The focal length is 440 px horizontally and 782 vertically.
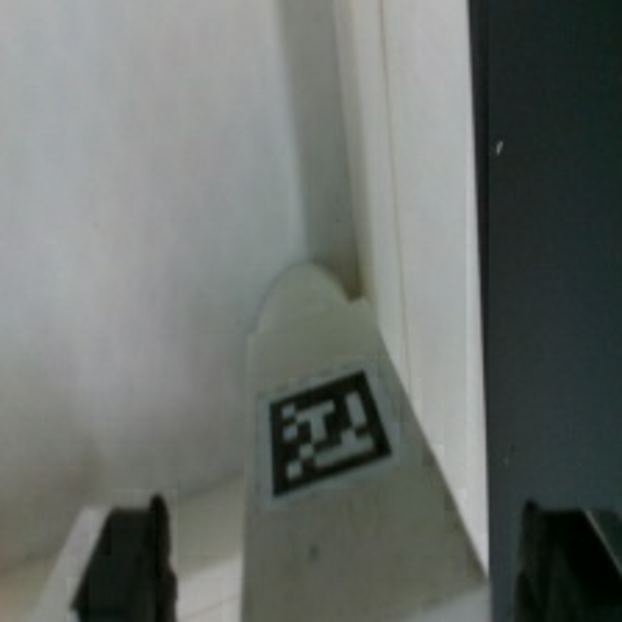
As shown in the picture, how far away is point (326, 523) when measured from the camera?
0.210 feet

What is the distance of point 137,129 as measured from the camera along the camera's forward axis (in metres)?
0.123

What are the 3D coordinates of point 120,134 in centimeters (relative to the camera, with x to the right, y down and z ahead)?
(-5.4, -2.7, 12.3)

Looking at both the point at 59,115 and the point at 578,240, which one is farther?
the point at 578,240

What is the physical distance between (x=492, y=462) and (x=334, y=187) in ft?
0.275

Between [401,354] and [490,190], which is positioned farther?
[490,190]

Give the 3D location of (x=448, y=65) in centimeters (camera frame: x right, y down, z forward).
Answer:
(3.1, -3.2, 10.3)

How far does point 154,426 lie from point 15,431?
41 millimetres

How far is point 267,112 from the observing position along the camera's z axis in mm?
126

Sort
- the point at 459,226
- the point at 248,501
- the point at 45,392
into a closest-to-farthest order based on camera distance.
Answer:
1. the point at 248,501
2. the point at 459,226
3. the point at 45,392

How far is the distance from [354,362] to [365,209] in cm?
3.1

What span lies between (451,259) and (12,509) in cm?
13.8

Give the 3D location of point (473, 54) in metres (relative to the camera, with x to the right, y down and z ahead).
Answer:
(0.048, -0.043, 0.134)

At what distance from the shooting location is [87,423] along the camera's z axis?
0.135m

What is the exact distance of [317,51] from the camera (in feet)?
0.411

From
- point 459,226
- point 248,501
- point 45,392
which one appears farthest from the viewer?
point 45,392

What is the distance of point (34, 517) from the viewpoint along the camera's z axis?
0.138 metres

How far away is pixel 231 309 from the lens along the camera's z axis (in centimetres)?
13.5

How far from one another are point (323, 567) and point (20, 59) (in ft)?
0.371

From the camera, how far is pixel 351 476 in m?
0.069

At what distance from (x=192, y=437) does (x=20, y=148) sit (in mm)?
66

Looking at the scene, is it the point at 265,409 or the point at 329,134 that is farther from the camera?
the point at 329,134

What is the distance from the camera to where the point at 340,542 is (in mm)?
61
